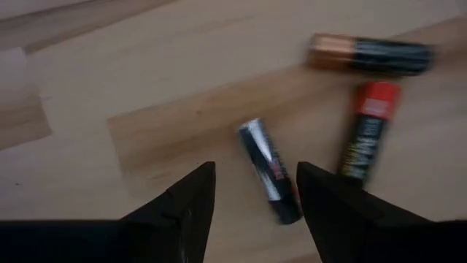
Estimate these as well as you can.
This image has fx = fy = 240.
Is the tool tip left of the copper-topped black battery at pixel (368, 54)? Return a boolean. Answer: True
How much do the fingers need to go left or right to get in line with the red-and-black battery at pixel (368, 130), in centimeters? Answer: 4.9 cm right
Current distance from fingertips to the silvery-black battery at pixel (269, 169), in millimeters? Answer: 7 mm
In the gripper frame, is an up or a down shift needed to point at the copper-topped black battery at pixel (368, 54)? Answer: Up
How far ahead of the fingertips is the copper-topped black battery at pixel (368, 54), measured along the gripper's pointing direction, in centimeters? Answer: 0.8 cm
